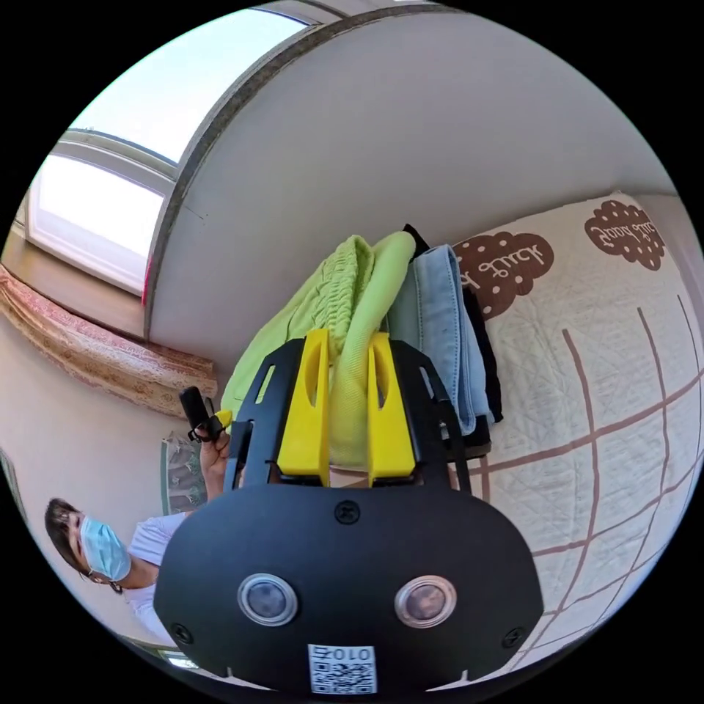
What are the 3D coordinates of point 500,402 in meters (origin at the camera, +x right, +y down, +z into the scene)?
(0.199, 0.057, 0.227)

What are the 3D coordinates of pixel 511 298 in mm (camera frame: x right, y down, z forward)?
(243, -94, 245)

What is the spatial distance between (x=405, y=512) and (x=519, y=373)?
27.5 centimetres

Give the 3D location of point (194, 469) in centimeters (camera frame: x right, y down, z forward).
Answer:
(-87.4, 61.0, 83.5)

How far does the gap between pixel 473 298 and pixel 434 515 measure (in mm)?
329

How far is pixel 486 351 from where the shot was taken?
0.25m

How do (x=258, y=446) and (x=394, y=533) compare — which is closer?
(x=394, y=533)

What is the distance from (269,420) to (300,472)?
0.91 inches

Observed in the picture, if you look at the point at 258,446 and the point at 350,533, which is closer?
the point at 350,533

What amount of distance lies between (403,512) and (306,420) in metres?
0.05

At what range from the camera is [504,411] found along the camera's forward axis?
0.727 feet

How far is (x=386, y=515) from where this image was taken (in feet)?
0.14

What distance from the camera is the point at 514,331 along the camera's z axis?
235 millimetres

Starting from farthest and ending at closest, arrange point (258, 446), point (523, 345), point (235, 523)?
point (523, 345), point (258, 446), point (235, 523)

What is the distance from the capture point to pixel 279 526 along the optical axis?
0.134ft

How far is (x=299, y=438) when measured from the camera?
0.07m

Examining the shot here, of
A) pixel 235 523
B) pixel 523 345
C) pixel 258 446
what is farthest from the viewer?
pixel 523 345

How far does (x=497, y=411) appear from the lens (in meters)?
0.22

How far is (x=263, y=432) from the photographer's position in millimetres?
68

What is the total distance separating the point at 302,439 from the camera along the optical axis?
0.07 metres

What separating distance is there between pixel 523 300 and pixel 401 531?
0.33m
